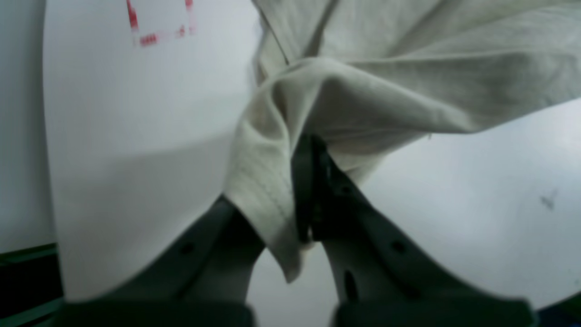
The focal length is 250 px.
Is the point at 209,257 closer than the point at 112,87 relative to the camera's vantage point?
Yes

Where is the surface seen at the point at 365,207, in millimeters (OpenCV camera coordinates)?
(22, 13, 79)

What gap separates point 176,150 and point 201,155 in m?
0.033

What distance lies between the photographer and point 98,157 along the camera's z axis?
0.305m

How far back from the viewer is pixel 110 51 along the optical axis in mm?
309

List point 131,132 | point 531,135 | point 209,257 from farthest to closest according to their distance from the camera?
point 131,132
point 531,135
point 209,257

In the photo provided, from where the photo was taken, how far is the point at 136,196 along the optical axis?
29.1 cm

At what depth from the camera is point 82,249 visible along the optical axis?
0.299m

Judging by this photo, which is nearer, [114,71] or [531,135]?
[531,135]

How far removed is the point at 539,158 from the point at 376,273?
0.821ft

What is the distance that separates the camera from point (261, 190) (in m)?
0.087

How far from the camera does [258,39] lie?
26.7cm

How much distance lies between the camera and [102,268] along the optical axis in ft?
0.961

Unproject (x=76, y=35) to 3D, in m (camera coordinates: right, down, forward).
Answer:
(-0.291, -0.174, 0.322)

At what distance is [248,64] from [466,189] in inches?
9.92

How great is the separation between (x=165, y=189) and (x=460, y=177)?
0.309 m

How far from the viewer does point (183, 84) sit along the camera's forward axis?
0.285m

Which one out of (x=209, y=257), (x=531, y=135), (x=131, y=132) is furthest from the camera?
(x=131, y=132)

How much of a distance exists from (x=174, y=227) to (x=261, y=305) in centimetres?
13.0

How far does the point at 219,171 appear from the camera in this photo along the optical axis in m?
0.271

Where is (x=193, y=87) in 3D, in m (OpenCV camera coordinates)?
(-0.117, -0.090, 0.282)

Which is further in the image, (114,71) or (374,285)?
(114,71)

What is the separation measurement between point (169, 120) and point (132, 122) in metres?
0.051
